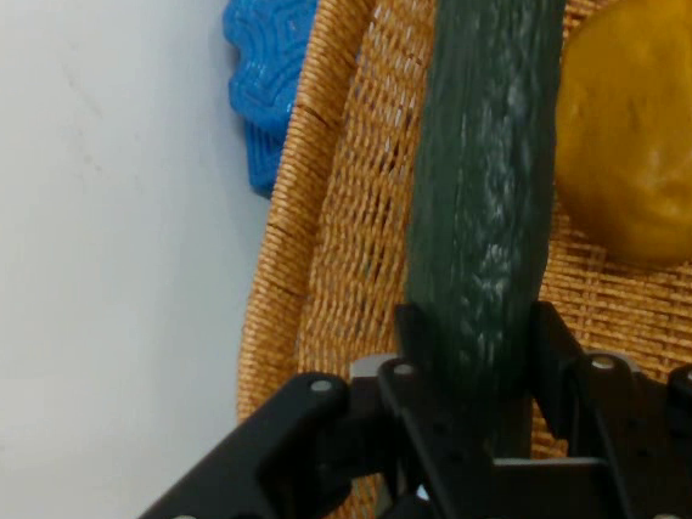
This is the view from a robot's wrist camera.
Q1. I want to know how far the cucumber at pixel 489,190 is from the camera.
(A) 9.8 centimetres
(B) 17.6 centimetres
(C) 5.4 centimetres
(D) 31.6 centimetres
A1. B

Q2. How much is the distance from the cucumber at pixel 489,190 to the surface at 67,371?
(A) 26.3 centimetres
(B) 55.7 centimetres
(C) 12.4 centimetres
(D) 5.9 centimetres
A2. A

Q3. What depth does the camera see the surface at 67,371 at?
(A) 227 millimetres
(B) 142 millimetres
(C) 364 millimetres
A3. C

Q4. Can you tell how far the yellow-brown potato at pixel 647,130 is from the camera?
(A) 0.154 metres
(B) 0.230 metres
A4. B

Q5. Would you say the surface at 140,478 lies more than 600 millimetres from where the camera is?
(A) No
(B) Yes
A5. A

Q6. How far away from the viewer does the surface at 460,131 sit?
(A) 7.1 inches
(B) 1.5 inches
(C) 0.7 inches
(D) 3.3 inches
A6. A

